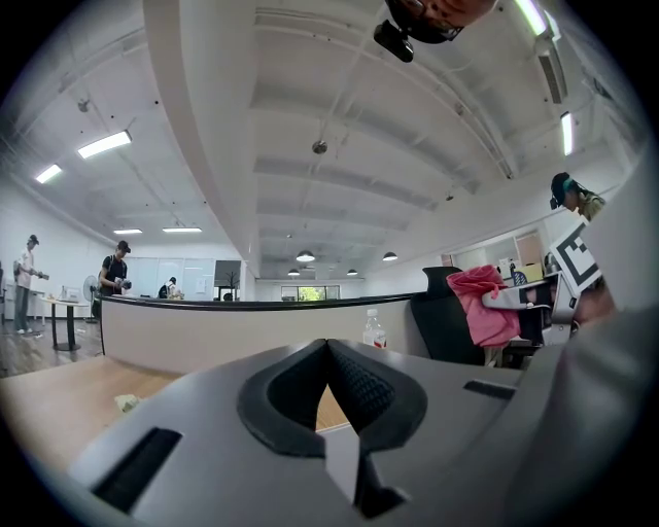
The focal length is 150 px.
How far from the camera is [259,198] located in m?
3.500

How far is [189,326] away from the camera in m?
0.417

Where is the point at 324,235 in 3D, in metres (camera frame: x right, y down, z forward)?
(0.001, -1.049, 5.294)

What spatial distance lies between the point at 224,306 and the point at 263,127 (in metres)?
2.802

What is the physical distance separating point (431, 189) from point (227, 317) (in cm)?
493.9

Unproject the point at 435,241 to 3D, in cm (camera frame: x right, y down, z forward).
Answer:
(352.2, -77.2, 432.8)

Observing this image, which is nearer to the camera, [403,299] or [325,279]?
[403,299]

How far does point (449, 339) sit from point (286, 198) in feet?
13.034

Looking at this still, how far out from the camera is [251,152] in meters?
2.256

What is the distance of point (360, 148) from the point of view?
243.4 centimetres

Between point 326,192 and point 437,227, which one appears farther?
point 437,227

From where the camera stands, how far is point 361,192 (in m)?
3.656

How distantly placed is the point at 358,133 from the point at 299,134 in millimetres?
990

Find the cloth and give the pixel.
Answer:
(486, 310)

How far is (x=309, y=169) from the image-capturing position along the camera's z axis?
2958mm

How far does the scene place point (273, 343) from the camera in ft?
1.632

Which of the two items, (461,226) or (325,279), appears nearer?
(461,226)

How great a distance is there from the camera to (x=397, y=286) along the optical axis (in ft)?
17.146
